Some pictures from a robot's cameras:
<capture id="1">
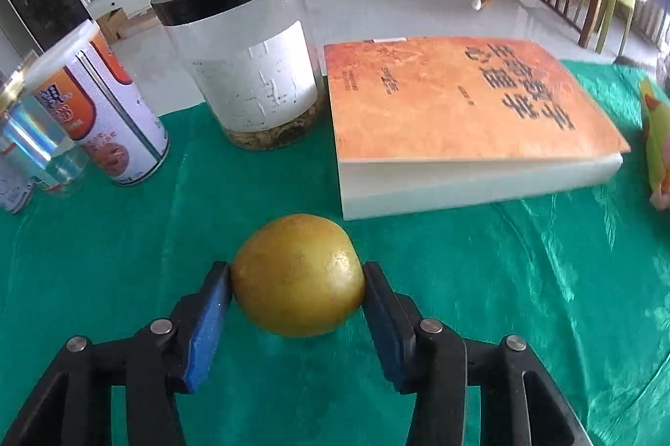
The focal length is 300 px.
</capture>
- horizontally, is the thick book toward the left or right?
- right
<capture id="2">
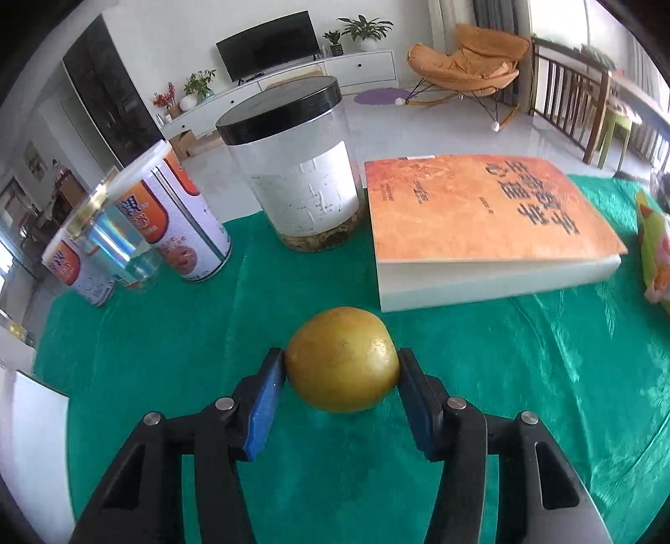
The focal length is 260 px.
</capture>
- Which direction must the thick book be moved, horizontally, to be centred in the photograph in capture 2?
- left
